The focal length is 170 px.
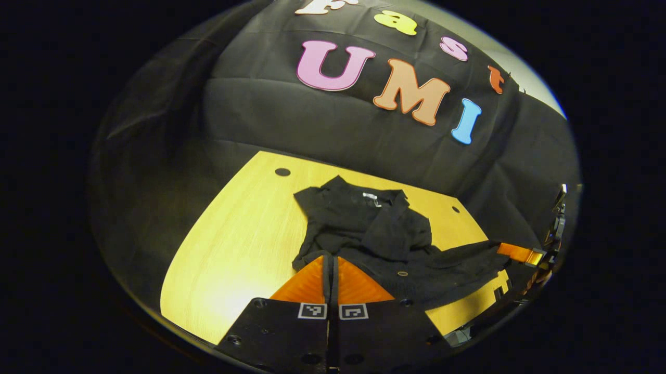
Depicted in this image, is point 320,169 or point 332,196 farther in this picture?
point 320,169

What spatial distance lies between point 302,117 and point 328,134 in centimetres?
13.5

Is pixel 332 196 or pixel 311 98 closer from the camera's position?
pixel 332 196

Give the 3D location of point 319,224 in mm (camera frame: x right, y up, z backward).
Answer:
(-26, -81, -328)

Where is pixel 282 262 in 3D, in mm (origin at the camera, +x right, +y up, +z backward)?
(-90, -150, -262)

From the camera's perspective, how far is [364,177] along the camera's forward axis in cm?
62.4

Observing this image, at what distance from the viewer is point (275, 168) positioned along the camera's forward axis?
1.733ft

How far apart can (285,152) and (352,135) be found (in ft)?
1.002

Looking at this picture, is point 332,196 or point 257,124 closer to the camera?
point 332,196

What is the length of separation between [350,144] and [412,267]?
1.922ft

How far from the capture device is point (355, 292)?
8.6cm

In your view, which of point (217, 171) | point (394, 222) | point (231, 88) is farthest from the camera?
point (217, 171)

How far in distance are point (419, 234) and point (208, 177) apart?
3.287 feet

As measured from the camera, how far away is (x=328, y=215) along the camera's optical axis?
0.346 m

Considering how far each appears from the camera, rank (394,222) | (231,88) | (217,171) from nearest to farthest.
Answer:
(394,222) → (231,88) → (217,171)

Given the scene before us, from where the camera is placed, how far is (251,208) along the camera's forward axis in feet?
1.156

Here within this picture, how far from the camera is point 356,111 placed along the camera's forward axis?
0.603 m

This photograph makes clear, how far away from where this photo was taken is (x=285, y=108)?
0.583m

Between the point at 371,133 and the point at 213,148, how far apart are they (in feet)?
2.503

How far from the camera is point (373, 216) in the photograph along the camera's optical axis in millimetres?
384

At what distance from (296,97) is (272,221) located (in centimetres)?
54.7

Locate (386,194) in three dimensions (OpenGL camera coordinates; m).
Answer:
(0.178, -0.020, -0.523)

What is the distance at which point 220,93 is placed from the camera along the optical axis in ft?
1.614
